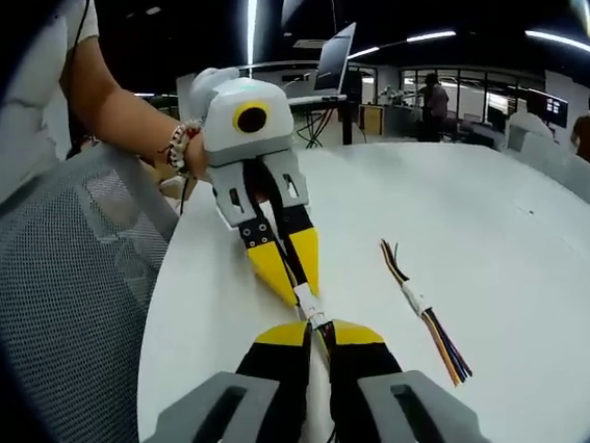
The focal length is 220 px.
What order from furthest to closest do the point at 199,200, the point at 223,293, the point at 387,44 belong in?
1. the point at 387,44
2. the point at 199,200
3. the point at 223,293

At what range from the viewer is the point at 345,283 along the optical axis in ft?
0.596

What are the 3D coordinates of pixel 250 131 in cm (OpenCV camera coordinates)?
(-3.6, -6.9, 15.8)

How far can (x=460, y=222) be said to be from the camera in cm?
23.6

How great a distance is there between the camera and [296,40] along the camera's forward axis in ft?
13.578

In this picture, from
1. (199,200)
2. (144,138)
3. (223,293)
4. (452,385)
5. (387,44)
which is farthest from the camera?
(387,44)

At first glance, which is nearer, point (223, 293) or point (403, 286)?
point (403, 286)

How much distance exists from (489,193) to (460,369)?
37.5cm

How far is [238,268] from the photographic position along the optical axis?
212 millimetres

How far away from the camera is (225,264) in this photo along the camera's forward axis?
0.719ft

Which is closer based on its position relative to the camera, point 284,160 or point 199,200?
point 284,160

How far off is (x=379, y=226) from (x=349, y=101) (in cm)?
48.2

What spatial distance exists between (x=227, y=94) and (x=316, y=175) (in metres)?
0.294

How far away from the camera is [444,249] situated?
198mm

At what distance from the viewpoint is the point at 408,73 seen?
14.684 ft

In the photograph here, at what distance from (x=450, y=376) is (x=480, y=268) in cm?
12.8

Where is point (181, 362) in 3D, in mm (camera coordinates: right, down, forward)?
(-88, 104, 124)

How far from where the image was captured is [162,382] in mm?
107

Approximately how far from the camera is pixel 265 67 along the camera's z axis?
520.1cm

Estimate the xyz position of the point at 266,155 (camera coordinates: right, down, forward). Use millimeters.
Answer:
(-26, -59, 189)

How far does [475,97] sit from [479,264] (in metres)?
5.862

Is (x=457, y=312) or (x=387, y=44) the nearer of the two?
(x=457, y=312)

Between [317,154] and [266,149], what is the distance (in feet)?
1.297
